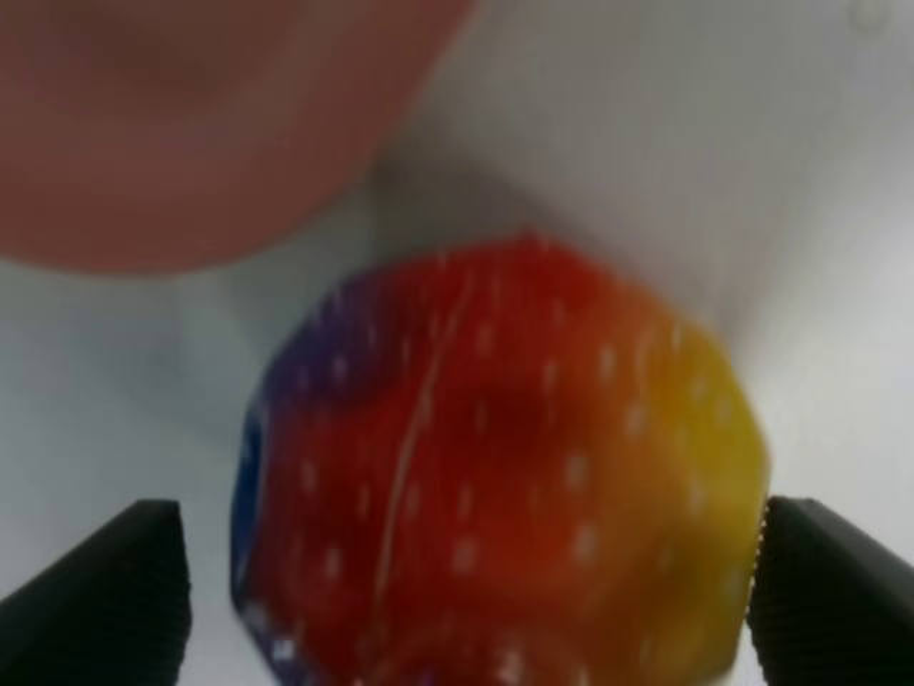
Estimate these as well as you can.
What vertical jog, in the gripper's frame, puts the fingertips in line with the rainbow ball at [500, 472]? I need it in inches.
Move 1.2 inches up.
